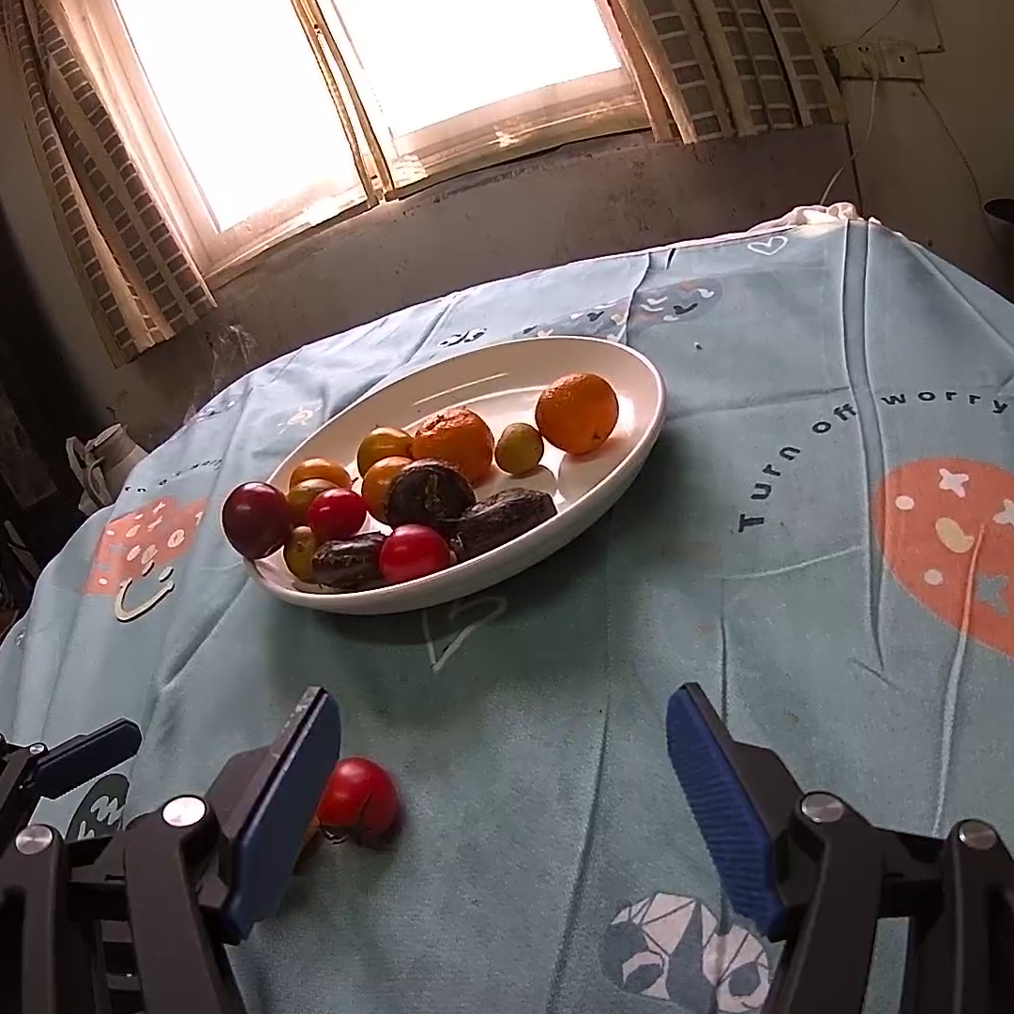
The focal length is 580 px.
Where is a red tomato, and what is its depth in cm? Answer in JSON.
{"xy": [413, 550], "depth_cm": 24.8}
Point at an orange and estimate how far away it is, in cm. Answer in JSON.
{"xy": [580, 406], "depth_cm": 28.5}
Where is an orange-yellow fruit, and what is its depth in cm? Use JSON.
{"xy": [376, 482], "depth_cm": 29.1}
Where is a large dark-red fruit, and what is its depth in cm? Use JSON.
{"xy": [257, 512], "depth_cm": 27.5}
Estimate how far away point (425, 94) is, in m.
0.838
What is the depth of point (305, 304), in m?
1.137
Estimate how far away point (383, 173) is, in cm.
91.2
